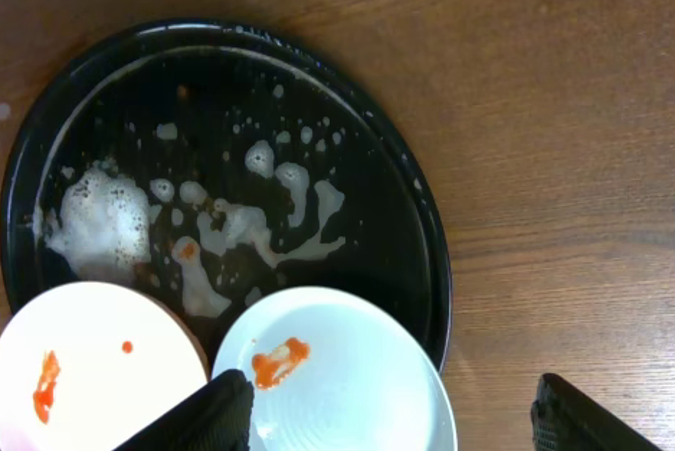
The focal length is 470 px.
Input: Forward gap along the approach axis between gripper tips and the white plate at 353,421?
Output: 0.172m
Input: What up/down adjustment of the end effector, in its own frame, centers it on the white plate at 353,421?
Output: Down 0.194m
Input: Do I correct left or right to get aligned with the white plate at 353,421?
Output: Left
